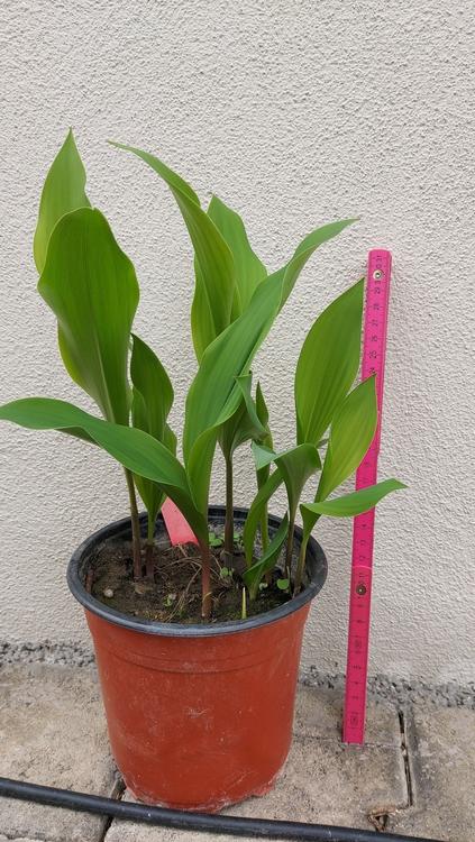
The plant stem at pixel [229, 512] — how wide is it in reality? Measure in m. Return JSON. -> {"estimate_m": 0.004}
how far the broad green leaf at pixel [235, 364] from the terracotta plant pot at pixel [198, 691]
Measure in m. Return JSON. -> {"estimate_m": 0.187}
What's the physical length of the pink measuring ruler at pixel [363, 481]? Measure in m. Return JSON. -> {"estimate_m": 0.314}
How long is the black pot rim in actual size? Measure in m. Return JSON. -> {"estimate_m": 0.143}
